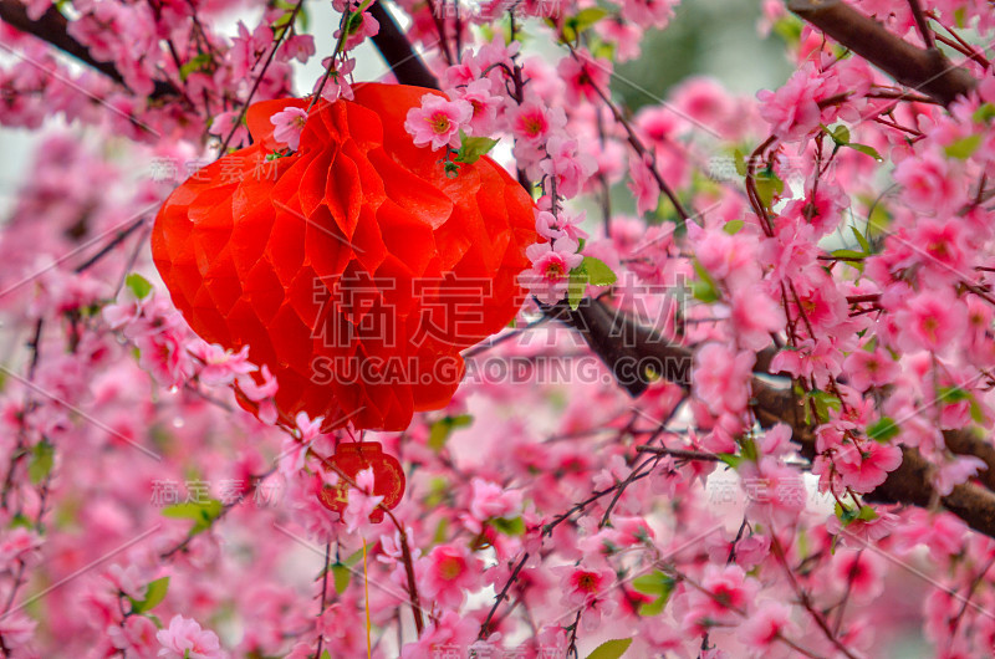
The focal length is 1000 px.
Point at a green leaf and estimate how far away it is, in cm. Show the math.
Pixel: (195, 514)
Endpoints: (163, 514), (220, 514)
Span in the image = 220 − 163 = 57 px
Physical span ≈ 4.7 cm
Depth = focal length × physical span / span in the image = 1000 × 4.7 / 57 = 82.5 cm
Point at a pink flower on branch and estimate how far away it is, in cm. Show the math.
Pixel: (438, 121)
Endpoints: (407, 131), (473, 111)
Span in the image = √((473 − 407)² + (131 − 111)²) = 69 px
Physical span ≈ 3.8 cm
Depth = focal length × physical span / span in the image = 1000 × 3.8 / 69 = 55.1 cm
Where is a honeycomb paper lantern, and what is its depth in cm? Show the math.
Pixel: (346, 259)
Endpoints: (156, 229), (518, 285)
Span in the image = √((518 − 156)² + (285 − 229)²) = 366 px
Physical span ≈ 19.6 cm
Depth = focal length × physical span / span in the image = 1000 × 19.6 / 366 = 53.6 cm
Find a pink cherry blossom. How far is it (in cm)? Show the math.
Pixel: (723, 377)
Endpoints: (714, 343), (731, 413)
Span in the image = √((731 − 714)² + (413 − 343)²) = 72 px
Physical span ≈ 3.6 cm
Depth = focal length × physical span / span in the image = 1000 × 3.6 / 72 = 50.0 cm
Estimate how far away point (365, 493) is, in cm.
62.6
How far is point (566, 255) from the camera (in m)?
0.60
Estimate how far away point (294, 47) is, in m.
0.73
